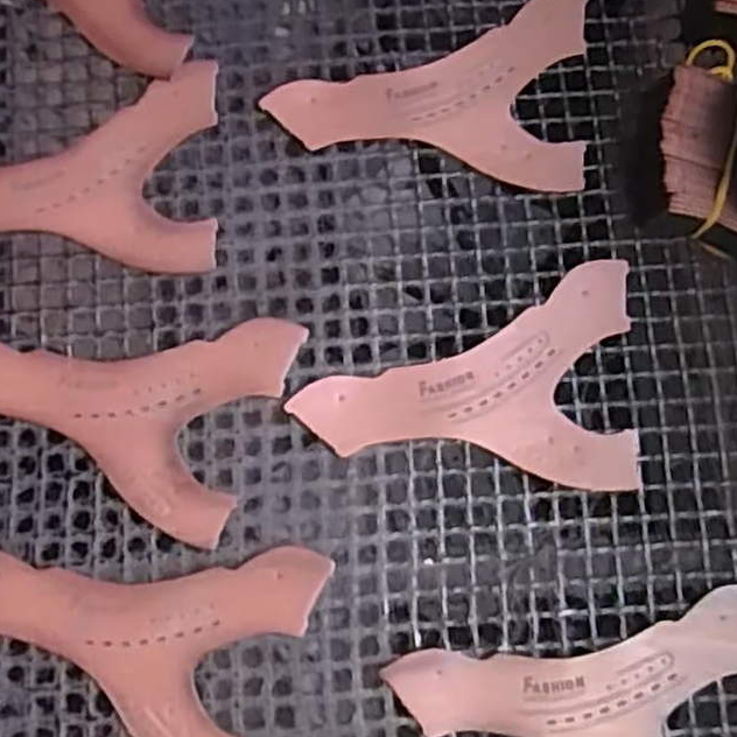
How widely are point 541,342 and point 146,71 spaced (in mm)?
313

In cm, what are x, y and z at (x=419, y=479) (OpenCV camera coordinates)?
(3.1, 6.7, 51.7)

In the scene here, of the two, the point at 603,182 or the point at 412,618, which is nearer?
the point at 412,618

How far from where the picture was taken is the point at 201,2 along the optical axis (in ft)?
1.90

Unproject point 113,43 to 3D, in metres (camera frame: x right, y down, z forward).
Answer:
(-0.170, -0.218, 0.575)

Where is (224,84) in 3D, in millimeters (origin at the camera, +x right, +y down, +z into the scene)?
(-94, -187, 562)

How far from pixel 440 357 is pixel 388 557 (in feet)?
0.41

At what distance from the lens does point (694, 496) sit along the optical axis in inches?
20.09

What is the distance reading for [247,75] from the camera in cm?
56.6

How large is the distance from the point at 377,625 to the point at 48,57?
1.410 ft

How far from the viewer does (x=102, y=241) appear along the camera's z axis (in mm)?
545

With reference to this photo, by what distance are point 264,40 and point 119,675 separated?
41.2cm

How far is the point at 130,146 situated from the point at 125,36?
0.08 m

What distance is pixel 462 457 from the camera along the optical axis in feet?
1.69

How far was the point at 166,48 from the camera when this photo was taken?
56.9 cm

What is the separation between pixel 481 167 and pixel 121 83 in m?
0.24

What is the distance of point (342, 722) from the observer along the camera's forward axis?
0.49 metres

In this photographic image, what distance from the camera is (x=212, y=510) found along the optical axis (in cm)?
51.3

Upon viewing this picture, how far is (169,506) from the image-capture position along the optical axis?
1.689ft

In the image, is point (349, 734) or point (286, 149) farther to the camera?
point (286, 149)
